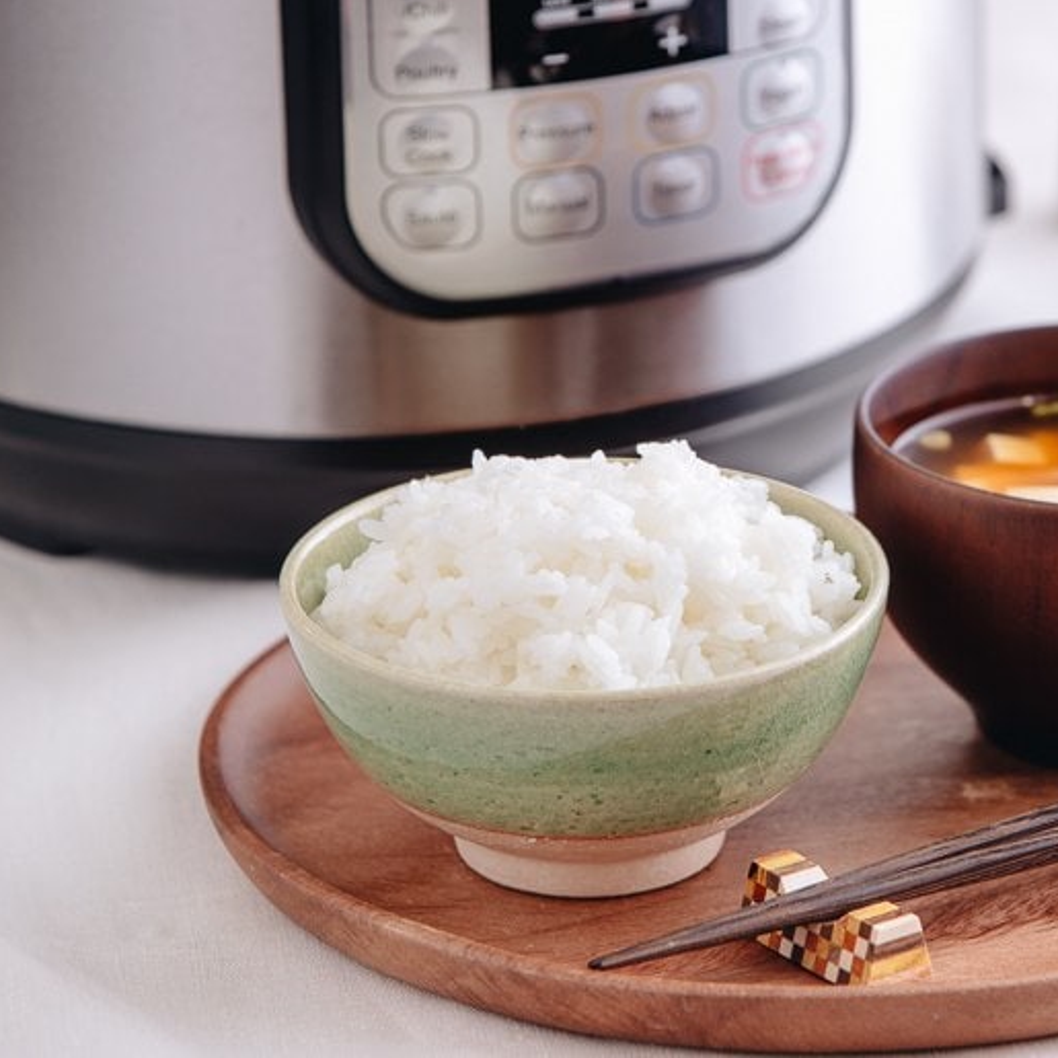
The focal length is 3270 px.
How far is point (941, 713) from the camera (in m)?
0.72
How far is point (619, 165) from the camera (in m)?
0.76
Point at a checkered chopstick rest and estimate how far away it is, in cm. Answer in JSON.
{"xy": [841, 937], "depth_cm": 60.9}
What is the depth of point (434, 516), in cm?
64.6
